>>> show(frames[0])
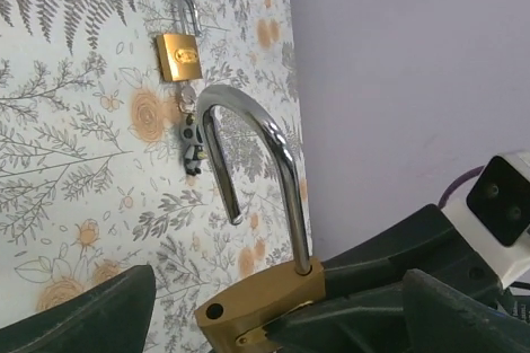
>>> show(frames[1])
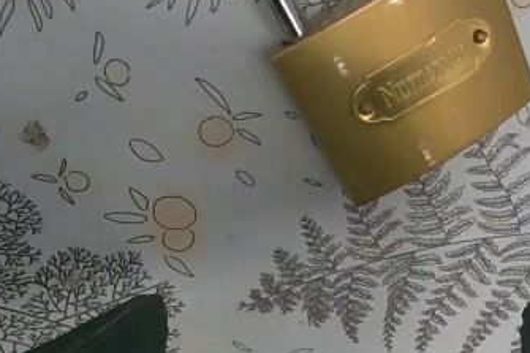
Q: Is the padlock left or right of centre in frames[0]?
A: Left
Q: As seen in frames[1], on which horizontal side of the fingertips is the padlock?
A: Right
